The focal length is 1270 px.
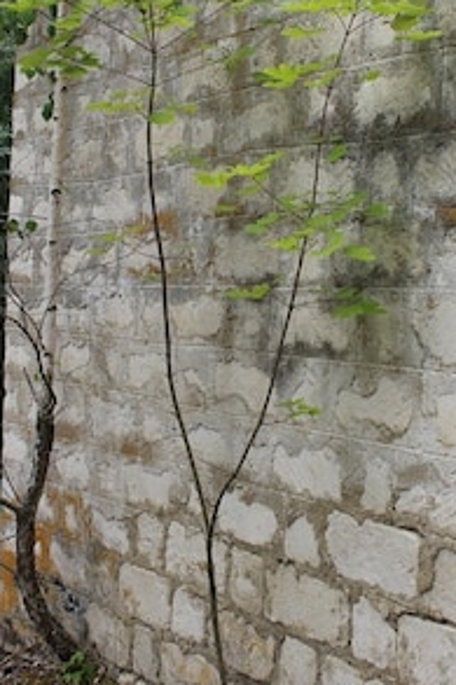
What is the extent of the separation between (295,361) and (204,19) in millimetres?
1093

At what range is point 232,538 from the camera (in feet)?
11.5

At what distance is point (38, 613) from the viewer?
14.0ft

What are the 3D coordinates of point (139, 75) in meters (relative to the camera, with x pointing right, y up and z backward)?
(-0.28, 0.83, -3.94)

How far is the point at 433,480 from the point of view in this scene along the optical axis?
9.15 feet

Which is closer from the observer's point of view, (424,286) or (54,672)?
(424,286)

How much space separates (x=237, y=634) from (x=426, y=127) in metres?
1.50

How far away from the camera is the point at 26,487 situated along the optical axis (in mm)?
4629

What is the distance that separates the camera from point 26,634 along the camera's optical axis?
4606mm

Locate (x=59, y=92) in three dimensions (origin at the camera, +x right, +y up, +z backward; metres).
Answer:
(-0.59, 0.88, -4.45)

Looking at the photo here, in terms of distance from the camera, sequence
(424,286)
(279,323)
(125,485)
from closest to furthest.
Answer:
1. (424,286)
2. (279,323)
3. (125,485)

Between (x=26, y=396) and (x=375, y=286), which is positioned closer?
(x=375, y=286)

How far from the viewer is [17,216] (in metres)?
4.73

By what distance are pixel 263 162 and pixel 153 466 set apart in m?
1.20

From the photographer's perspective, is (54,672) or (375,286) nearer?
(375,286)

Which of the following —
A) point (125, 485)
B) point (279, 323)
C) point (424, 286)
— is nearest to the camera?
point (424, 286)

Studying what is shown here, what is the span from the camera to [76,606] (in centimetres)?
436

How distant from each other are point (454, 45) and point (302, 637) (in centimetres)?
150

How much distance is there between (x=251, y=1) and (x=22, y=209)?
1877 mm

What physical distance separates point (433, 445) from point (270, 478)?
668 mm

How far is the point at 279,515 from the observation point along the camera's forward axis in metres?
3.31

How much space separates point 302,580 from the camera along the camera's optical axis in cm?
322

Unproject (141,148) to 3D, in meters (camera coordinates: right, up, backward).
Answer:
(-0.27, 0.61, -3.96)
